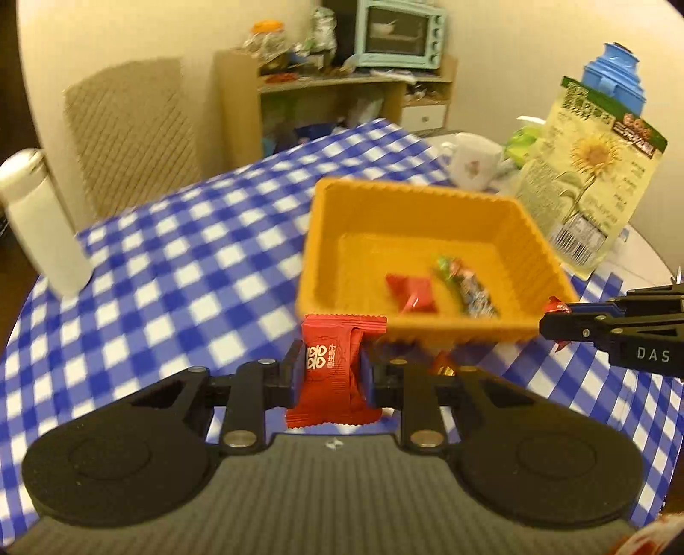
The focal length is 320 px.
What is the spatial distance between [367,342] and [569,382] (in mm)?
274

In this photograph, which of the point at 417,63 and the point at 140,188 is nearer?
the point at 140,188

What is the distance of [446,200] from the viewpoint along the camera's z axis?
0.376 meters

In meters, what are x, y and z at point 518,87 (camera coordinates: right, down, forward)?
(0.713, -0.704, 0.924)

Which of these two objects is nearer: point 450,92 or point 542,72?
point 542,72

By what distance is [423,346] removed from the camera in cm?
28.9

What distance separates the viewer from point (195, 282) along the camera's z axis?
0.334 metres

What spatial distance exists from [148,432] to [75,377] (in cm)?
29.4

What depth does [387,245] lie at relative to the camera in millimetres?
394

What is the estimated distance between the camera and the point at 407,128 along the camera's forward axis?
1198 millimetres

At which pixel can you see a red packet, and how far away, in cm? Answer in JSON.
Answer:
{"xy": [334, 372], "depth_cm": 13.4}

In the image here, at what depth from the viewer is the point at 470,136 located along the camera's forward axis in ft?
1.602

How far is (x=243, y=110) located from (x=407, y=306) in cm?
90.8

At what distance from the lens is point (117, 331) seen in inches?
10.96

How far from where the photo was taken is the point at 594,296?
13.50 inches

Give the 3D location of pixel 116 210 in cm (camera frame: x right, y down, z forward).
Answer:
(-77.3, -21.2, 92.7)

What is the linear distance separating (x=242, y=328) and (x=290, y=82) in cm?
83.6

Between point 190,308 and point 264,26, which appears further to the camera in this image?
point 264,26
